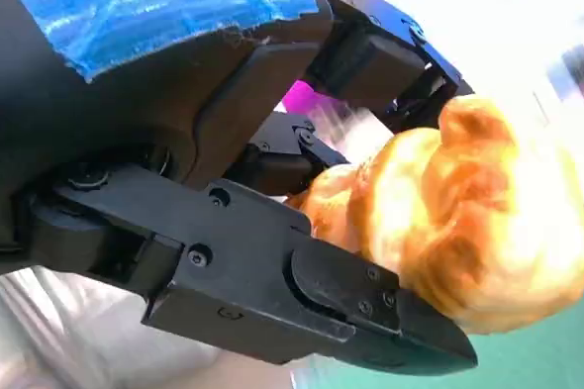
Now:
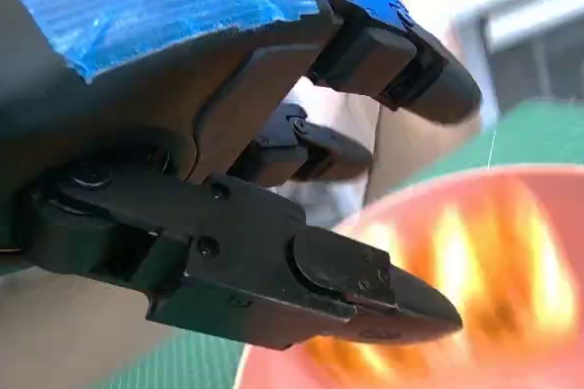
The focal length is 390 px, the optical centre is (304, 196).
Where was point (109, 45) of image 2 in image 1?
moved
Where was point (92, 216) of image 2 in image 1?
on the gripper
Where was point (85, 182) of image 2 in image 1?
on the gripper
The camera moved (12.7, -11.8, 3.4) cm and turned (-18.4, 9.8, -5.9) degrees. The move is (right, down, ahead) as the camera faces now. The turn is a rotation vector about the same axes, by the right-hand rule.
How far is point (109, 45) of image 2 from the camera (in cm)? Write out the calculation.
Match in image 1: it moved, so can't triangulate
Depth by eye ≈ 5.1 cm
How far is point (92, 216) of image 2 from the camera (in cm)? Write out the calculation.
Match in image 1: it moves with the camera, so can't triangulate
Depth by eye ≈ 5.9 cm
